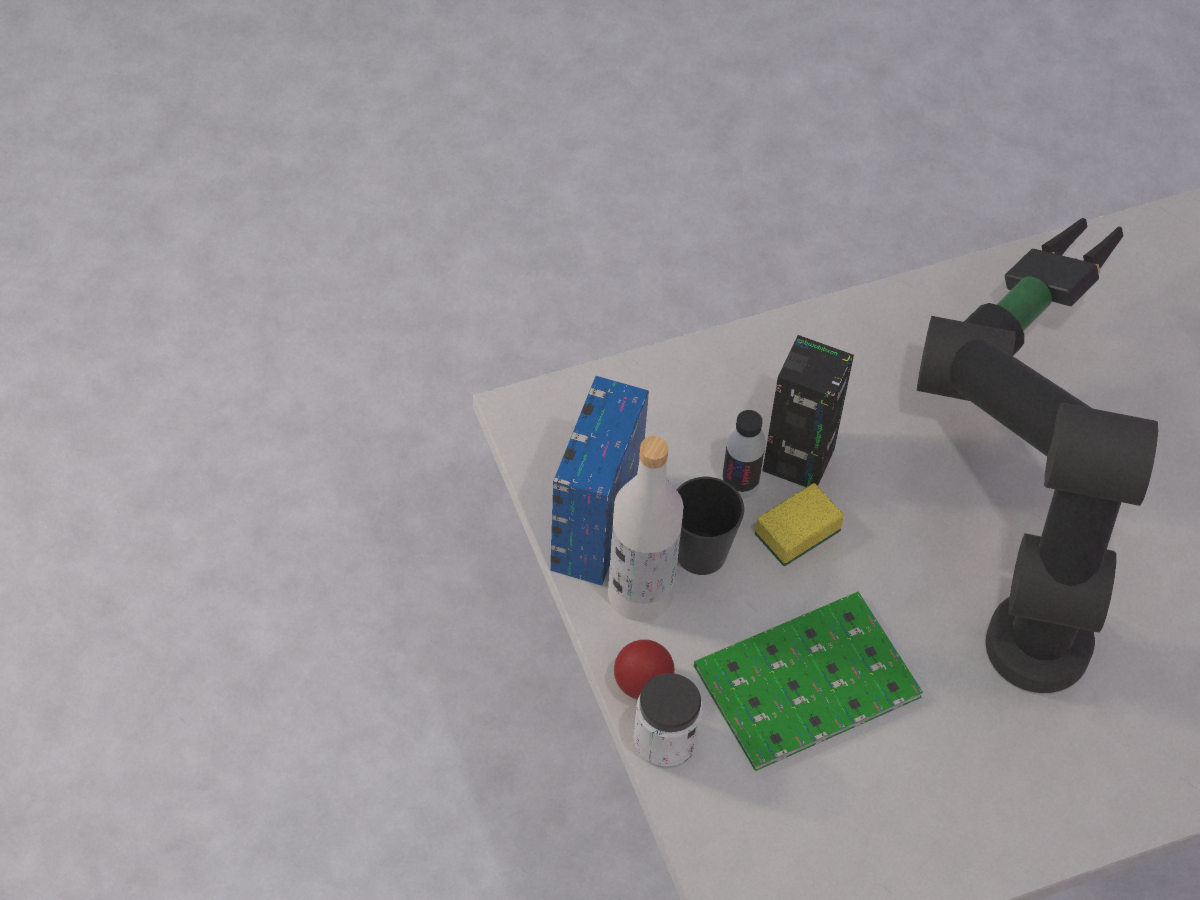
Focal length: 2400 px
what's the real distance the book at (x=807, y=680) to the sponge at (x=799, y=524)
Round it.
~0.2 m.

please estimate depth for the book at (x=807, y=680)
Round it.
~2.7 m.

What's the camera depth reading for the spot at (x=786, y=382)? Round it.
~2.7 m.

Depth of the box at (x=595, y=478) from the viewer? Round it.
~2.6 m.

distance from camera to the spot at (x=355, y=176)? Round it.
~3.9 m.

